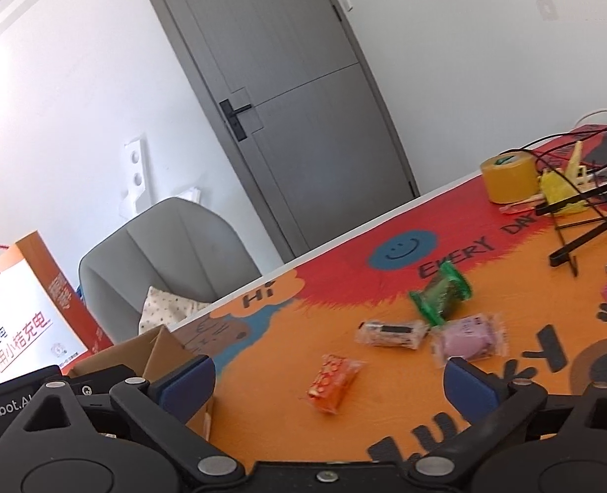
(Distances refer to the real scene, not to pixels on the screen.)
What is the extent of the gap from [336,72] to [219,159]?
77.2cm

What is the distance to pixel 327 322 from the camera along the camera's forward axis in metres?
0.405

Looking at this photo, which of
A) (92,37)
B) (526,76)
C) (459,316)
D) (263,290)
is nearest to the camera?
(459,316)

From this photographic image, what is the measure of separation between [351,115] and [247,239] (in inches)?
34.81

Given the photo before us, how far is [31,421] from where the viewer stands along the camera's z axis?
0.206ft

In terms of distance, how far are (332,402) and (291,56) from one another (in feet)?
6.080

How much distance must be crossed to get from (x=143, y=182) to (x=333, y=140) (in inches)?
40.14

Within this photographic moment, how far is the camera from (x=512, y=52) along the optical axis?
751 millimetres

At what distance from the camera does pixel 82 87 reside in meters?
1.616

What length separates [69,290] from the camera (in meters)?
0.508

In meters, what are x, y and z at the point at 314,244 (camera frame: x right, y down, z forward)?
(0.060, -0.010, 2.099)

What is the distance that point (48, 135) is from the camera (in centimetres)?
165.6

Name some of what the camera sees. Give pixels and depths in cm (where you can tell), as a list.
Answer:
- orange packet [334, 382]: 28.6 cm
- green packet [441, 292]: 31.0 cm
- yellow tape roll [508, 178]: 42.7 cm
- clear-wrapped bar [392, 332]
- purple packet [468, 339]: 25.1 cm

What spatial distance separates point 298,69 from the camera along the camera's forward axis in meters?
1.781

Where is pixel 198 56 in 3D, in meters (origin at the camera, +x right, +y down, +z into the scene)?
(-0.551, -0.985, 1.682)

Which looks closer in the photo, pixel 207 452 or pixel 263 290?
pixel 207 452

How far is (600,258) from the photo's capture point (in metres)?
0.272

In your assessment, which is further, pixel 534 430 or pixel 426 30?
pixel 426 30
